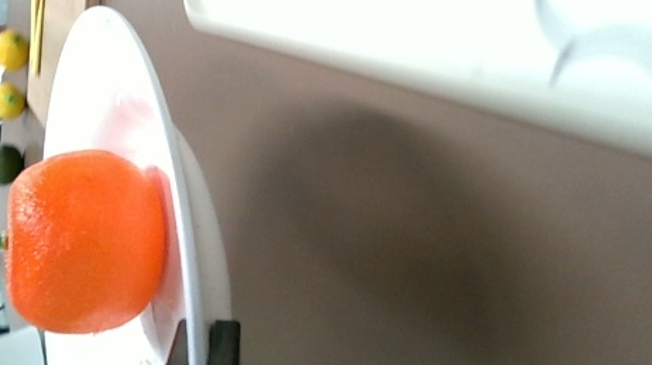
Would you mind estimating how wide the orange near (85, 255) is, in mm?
Somewhere near 57 millimetres.
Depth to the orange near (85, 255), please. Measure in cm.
19.5 centimetres, roughly.
